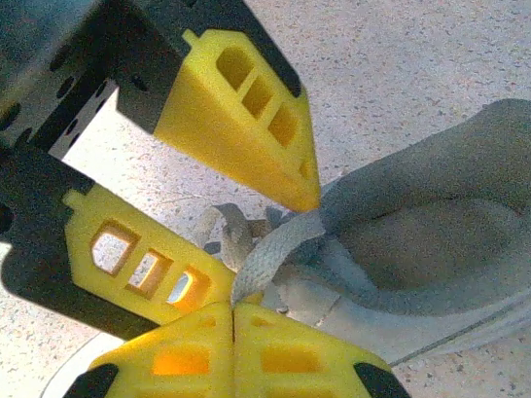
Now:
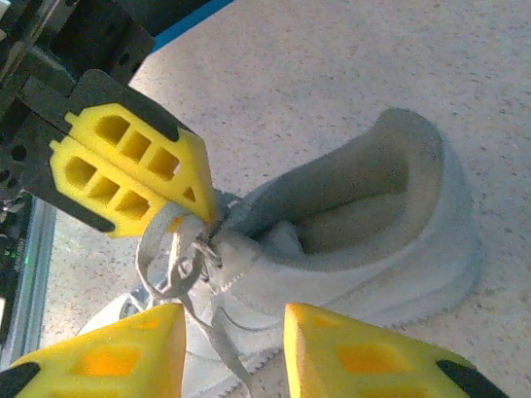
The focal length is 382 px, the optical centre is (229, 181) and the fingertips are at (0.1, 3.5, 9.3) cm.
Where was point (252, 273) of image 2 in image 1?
[334, 321]
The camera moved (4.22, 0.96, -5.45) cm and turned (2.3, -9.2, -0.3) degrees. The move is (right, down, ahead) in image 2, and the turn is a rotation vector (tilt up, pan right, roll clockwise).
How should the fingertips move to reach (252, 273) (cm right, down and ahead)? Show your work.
Match in image 1: (334, 321)
Lens distortion: small
Without the rotation = (334, 321) rotated by (-2.3, 9.2, 0.3) degrees = (405, 349)
Disparity in x = 405 - 252 = 153 px
Pixels from centre = 405 - 229 = 176 px
Depth = (focal length * move right - pixels from centre * move ahead) / disparity = (382 * 4.22 - 176 * (-5.45)) / 153 = (1612.04 - (-959.2)) / 153 = 2571.24 / 153 = 16.8 cm
Right of the camera = (x - centre x) * depth / focal length = (252 - 229) * 16.8 / 382 = 1.0 cm
Down from the camera = (y - centre y) * depth / focal length = (273 - 181) * 16.8 / 382 = 4.0 cm
From the fingertips = (right, down, depth) - fingertips = (1.0, 4.0, 16.8) - (0.1, 3.5, 9.3) = (0.9, 0.5, 7.5) cm
Would the fingertips close on that exact spot? no
